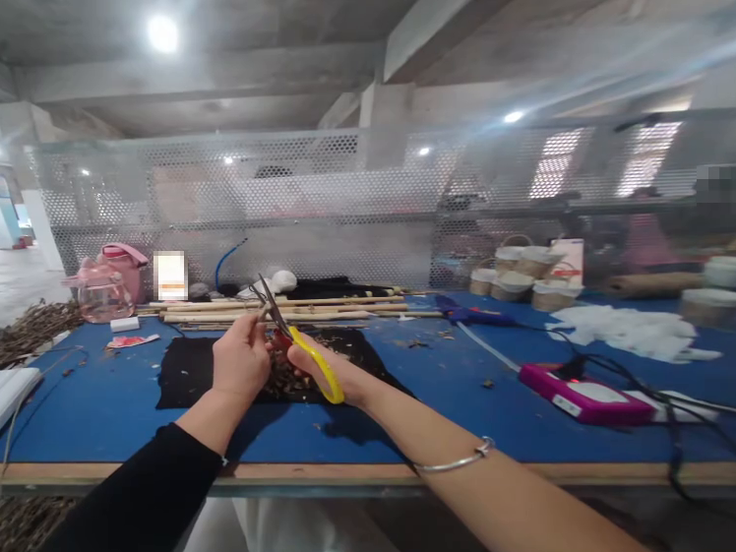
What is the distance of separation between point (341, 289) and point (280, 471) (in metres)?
0.555

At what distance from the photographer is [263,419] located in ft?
1.072

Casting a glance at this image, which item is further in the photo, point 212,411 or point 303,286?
point 303,286

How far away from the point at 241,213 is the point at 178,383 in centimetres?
54.4

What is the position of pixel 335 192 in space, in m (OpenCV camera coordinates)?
(-0.078, -0.267, 0.789)

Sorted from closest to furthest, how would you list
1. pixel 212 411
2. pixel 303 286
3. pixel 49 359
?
pixel 212 411 → pixel 49 359 → pixel 303 286

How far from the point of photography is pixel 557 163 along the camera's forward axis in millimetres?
9617

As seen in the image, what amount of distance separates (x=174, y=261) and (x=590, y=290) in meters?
1.096

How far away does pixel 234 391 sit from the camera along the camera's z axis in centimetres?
28.2

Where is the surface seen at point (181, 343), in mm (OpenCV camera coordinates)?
(-313, 160, 470)

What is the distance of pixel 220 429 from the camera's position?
250 mm

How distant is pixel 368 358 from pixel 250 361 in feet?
0.796

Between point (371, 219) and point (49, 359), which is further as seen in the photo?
point (371, 219)

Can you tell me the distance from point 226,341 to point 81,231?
66.2cm

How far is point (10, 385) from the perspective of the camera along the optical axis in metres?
0.246

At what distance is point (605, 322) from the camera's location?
73.6 cm

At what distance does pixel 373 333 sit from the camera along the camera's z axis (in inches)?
24.43

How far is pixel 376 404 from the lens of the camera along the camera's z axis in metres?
0.315

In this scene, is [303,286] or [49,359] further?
[303,286]

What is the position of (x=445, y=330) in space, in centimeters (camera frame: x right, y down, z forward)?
(13.0, 13.5, 66.9)

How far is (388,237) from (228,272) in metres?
0.448

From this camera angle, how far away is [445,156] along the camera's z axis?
24.640 ft

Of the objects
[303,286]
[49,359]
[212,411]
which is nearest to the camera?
[212,411]
